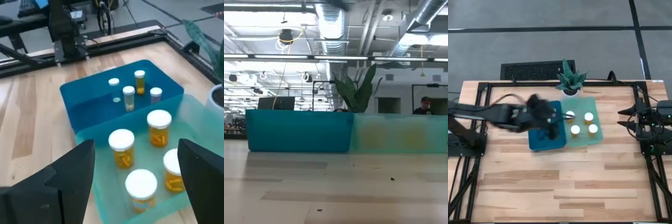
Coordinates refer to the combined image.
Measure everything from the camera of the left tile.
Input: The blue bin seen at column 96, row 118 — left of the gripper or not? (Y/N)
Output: Y
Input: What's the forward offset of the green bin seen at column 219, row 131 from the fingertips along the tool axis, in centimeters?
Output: 24.7
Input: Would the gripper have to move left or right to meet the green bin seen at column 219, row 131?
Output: right
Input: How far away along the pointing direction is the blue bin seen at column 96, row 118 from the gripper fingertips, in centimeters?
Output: 37.5
